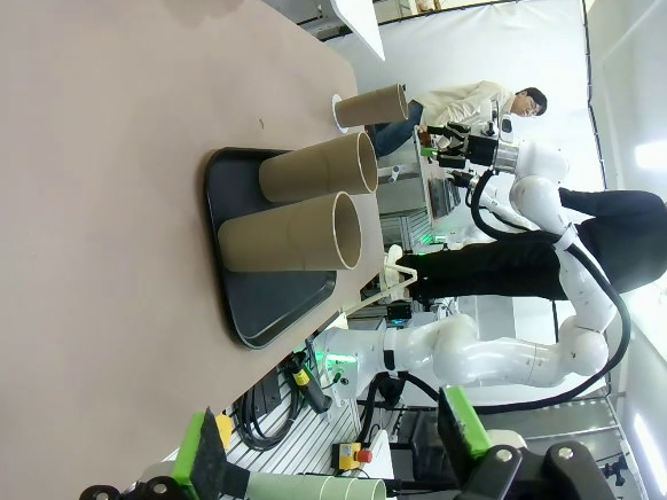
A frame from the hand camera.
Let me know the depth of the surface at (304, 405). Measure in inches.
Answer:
Roughly 36.4in.
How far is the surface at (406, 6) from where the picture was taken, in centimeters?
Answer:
Estimated at 334.4cm.
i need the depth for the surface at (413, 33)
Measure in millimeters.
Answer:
Maybe 2685mm.
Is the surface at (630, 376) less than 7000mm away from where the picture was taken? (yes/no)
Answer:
Yes
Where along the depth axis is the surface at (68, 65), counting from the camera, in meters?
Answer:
That's 0.278m.
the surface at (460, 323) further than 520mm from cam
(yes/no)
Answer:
Yes
